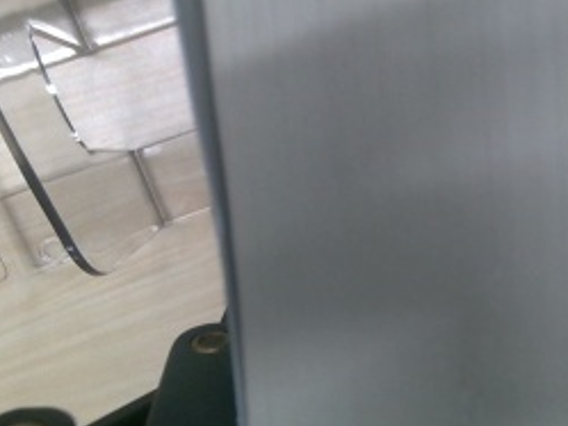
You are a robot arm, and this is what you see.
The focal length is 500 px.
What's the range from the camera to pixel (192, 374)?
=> roughly 0.079 m
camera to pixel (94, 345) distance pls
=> roughly 0.302 m
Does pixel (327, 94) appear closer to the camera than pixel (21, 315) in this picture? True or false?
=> true
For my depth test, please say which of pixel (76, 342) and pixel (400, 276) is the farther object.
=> pixel (76, 342)
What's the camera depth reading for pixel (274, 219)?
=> roughly 0.054 m
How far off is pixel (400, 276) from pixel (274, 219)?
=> roughly 0.015 m
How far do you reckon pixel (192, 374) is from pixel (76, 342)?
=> roughly 0.252 m
